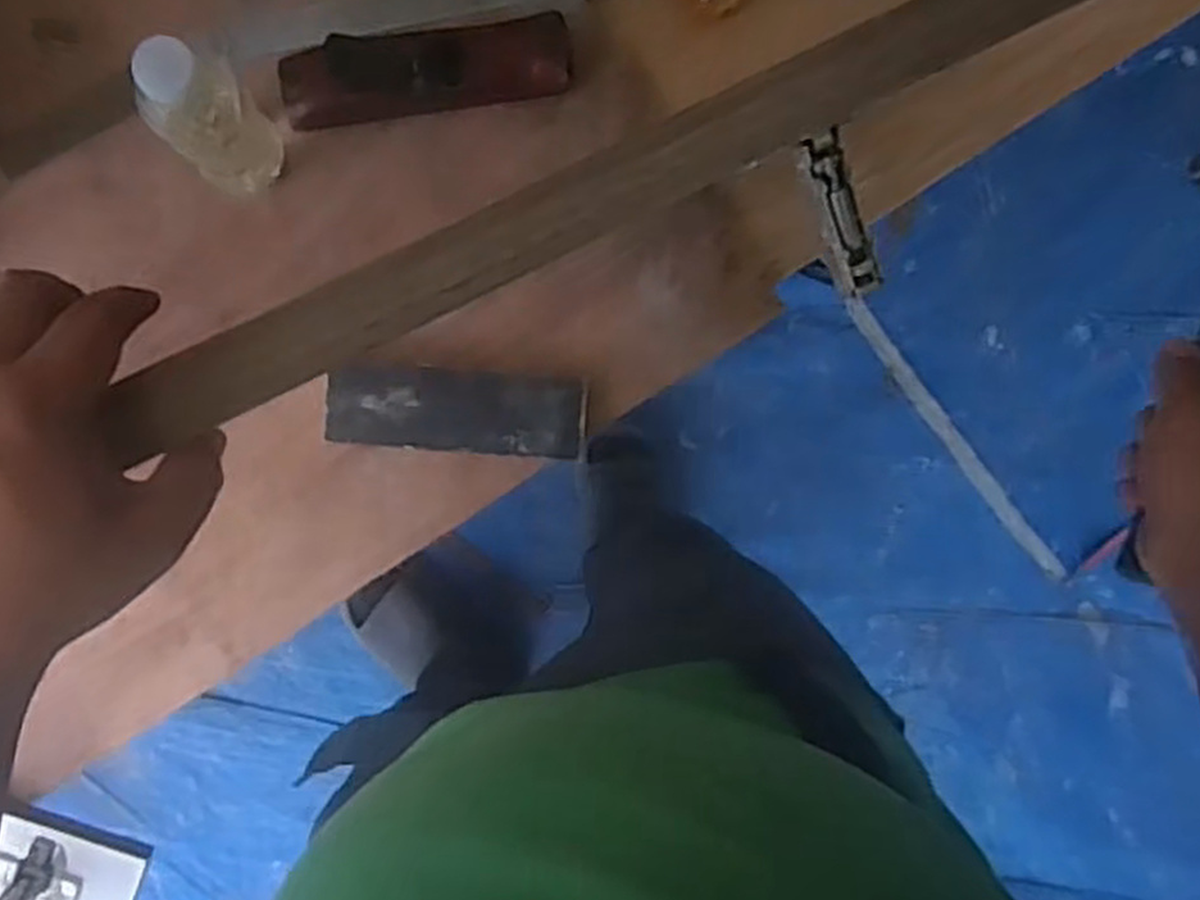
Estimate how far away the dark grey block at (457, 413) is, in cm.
68.9
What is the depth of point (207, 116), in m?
0.59
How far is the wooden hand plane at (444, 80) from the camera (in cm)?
68.9
